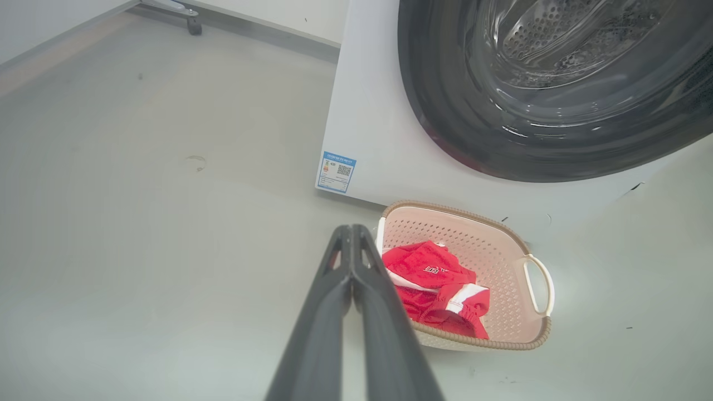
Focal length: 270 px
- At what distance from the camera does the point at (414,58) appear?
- It's about 13.9 in away.
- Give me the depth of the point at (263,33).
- Around 41.4 in.
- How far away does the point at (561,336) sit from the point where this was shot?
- About 23.4 in from the camera.
